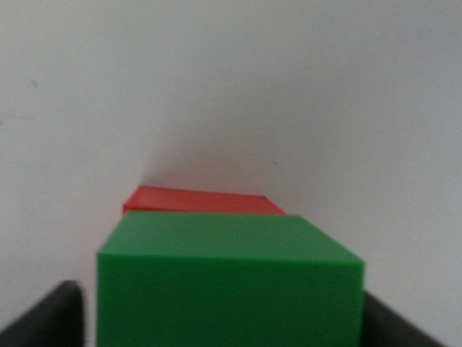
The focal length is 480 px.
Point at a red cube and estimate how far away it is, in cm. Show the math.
Location: (201, 200)
Edge pixels: (127, 200), (268, 199)
Apparent size = sqrt((268 - 127)^2 + (200 - 199)^2) = 141 px
Real size ≈ 5.3 cm
Depth = focal length * real size / apparent size = 480 * 5.3 / 141 = 18.0 cm
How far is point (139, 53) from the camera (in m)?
0.18
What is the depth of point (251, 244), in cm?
10.1
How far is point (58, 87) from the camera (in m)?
0.18
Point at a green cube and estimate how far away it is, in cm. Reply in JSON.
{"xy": [231, 296], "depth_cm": 8.8}
